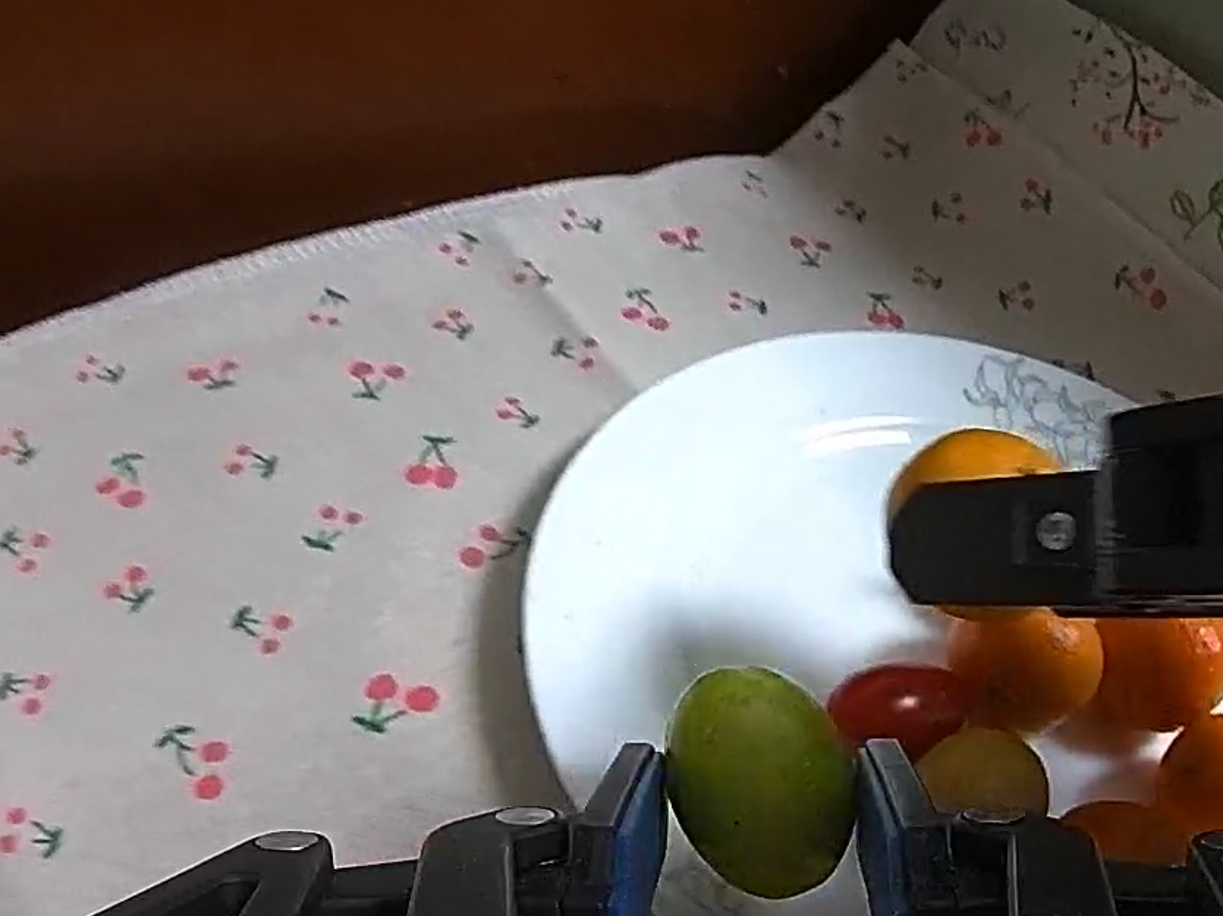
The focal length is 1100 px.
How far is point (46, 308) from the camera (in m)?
0.291
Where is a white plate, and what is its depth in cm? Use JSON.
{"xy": [713, 528], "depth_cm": 24.8}
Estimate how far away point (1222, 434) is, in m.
0.097
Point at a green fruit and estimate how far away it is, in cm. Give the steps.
Location: (763, 786)
Endpoints: (760, 669), (760, 896)
Span in pixels = 896 - 669 = 227 px
True span ≈ 3.1 cm
Depth = focal length × true span / span in pixels = 1100 × 3.1 / 227 = 15.0 cm
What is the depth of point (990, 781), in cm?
18.9
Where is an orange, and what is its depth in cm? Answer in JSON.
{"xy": [1031, 667], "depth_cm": 21.0}
